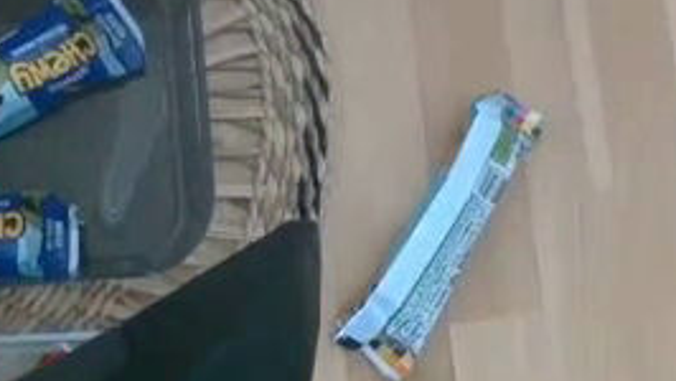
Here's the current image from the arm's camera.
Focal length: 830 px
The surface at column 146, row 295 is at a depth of 34.5 centimetres.
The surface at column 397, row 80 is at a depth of 38.3 centimetres.
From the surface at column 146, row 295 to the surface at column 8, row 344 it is 5.1 centimetres.
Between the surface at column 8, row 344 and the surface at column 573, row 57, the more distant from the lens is the surface at column 573, row 57.
